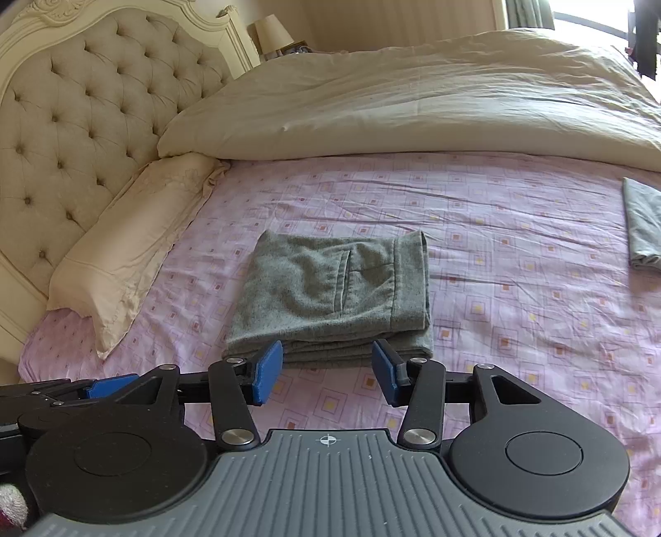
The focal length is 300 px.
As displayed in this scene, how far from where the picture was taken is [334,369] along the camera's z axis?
1.293 ft

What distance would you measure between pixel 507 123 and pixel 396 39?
1.814 m

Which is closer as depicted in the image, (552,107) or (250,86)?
(552,107)

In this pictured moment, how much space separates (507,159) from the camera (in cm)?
55.1

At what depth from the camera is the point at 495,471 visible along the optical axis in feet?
0.140

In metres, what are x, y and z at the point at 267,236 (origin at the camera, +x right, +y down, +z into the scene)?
(-0.111, -0.071, 0.559)

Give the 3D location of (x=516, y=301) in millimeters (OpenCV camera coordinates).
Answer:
(263, 36, 368)

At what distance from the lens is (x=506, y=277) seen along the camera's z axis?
394 millimetres

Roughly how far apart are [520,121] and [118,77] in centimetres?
128.1

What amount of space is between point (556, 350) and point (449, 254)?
22.1 centimetres

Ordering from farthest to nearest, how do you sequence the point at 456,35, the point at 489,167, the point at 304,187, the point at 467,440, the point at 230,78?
the point at 456,35, the point at 230,78, the point at 304,187, the point at 489,167, the point at 467,440

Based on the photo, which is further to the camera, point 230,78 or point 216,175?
point 230,78

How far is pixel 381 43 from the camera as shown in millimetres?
1797

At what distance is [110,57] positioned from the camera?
68.8 centimetres

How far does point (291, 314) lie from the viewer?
42.6 centimetres

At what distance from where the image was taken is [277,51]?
1.519 m

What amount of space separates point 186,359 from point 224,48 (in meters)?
1.549

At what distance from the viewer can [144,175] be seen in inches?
35.16

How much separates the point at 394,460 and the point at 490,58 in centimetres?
120.3

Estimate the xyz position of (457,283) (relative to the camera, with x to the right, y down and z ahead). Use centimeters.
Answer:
(18.8, 1.1, 41.6)

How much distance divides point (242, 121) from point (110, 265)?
1.877ft

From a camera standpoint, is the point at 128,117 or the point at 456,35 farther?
the point at 456,35

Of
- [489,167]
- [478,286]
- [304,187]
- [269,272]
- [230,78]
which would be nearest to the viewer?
[478,286]
